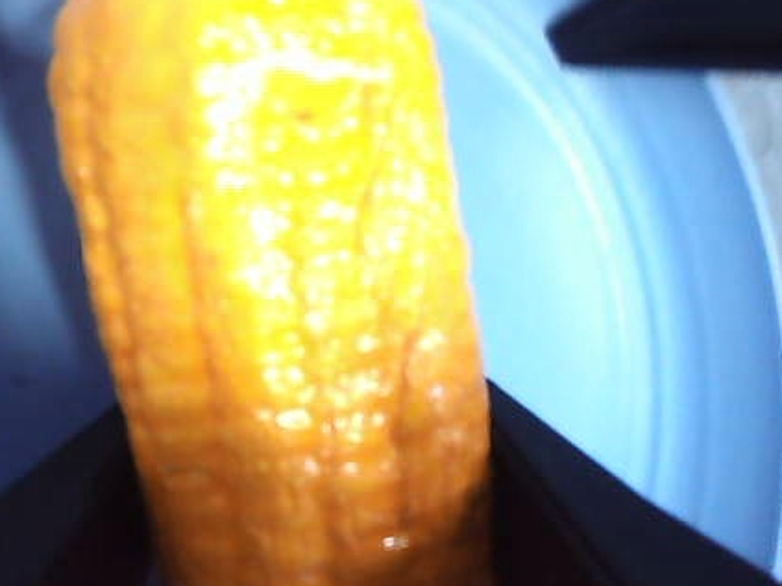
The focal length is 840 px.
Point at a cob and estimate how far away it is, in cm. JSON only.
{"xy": [270, 272], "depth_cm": 8.7}
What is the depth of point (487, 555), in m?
0.101
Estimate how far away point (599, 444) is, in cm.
19.4
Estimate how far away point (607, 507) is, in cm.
8.4
